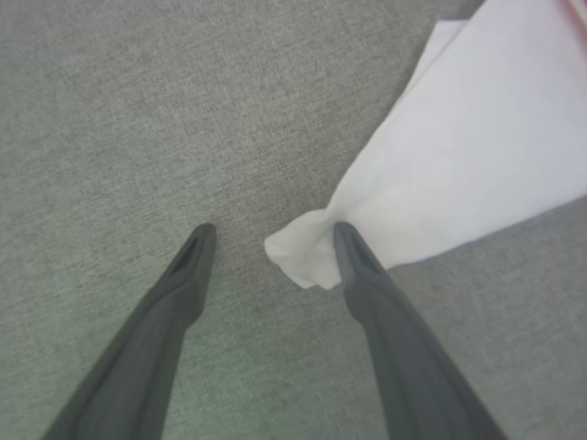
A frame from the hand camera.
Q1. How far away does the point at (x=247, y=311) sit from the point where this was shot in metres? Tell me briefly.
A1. Somewhere near 0.109 m.

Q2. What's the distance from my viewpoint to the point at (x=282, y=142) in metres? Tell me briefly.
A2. Its depth is about 0.113 m.

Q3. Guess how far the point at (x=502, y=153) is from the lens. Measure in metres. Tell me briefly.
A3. That's 0.108 m.

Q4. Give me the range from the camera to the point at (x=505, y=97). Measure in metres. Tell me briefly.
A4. Somewhere near 0.108 m.

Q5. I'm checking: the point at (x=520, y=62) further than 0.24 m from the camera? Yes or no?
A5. no

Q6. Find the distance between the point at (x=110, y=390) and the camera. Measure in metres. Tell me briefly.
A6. It's 0.055 m away.

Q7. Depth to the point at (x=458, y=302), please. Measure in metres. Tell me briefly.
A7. The camera is 0.107 m from the point at (x=458, y=302).

